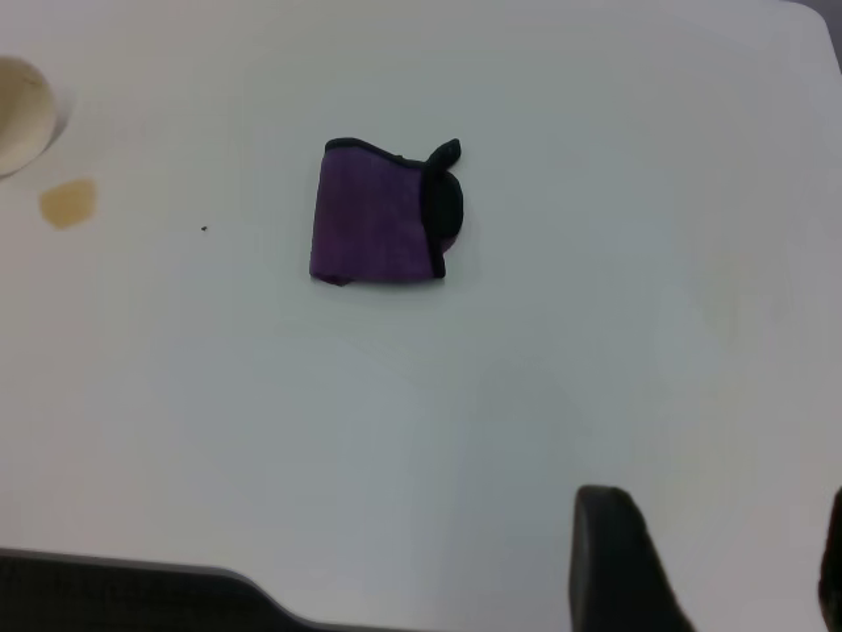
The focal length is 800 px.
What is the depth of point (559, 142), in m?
0.651
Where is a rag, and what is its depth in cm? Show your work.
Location: (382, 217)
Opposite edges: (315, 210), (464, 212)
Size in the image = sqrt((464 - 315)^2 + (212 - 210)^2) = 149 px
True size: about 11.4 cm
Depth = focal length * true size / size in the image = 800 * 11.4 / 149 = 61.2 cm
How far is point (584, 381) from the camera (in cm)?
53.4
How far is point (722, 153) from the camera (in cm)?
64.9
